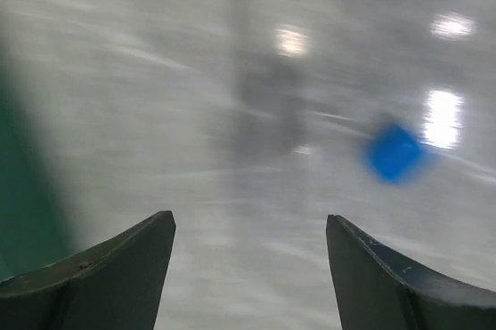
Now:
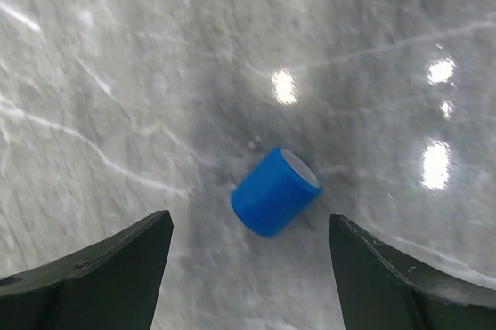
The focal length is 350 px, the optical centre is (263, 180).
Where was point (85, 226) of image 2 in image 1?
[204, 151]
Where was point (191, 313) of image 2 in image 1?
[284, 220]
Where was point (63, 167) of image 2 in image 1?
[190, 103]
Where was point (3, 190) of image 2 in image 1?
[137, 123]
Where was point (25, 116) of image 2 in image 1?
[162, 62]
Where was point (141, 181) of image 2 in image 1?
[254, 114]
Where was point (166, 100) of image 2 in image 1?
[281, 49]
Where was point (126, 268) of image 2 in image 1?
on the gripper
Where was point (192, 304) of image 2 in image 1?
[286, 213]
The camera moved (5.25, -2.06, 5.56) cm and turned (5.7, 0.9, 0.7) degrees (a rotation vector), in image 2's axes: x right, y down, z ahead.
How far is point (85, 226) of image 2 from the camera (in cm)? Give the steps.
Same point in image 1: (204, 151)
Lens distortion: small
Without the rotation = (204, 151) rotated by (-5.7, -0.9, -0.7) degrees = (198, 187)
Shift in x = 198 - 85 = 113 px
Pixels from centre = 198 - 263 = -65 px
Depth = (focal length * move right - pixels from centre * move ahead) / shift = (350 * 5.25 - (-65) * 5.56) / 113 = (1837.5 - (-361.4)) / 113 = 2198.9 / 113 = 19.5 cm
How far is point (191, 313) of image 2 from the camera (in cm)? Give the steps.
Same point in image 1: (284, 220)
Lens distortion: small
Without the rotation = (284, 220) rotated by (-5.7, -0.9, -0.7) degrees = (279, 256)
Shift in x = 279 - 191 = 88 px
Pixels from centre = 279 - 263 = 16 px
Depth = (focal length * move right - pixels from centre * move ahead) / shift = (350 * 5.25 - 16 * 5.56) / 88 = (1837.5 - 88.96) / 88 = 1748.54 / 88 = 19.9 cm
